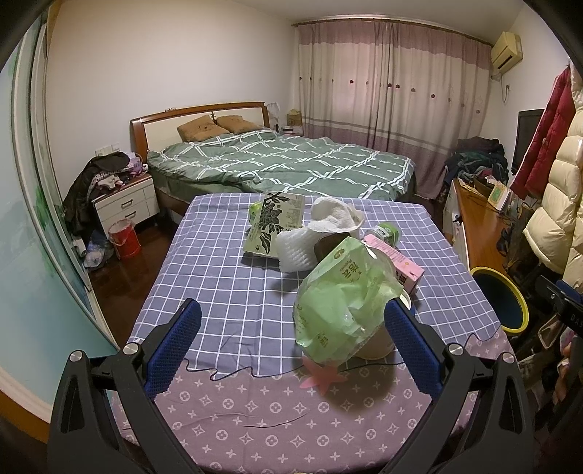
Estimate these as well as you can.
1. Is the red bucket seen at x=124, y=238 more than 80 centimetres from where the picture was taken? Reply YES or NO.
YES
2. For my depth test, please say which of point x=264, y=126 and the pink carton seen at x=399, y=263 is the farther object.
Point x=264, y=126
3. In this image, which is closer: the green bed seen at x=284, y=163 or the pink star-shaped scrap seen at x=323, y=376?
The pink star-shaped scrap
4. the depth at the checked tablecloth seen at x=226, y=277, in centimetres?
36.2 centimetres
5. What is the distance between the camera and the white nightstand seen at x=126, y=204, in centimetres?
150.7 centimetres
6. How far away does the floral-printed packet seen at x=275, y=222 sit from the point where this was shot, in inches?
15.4 inches
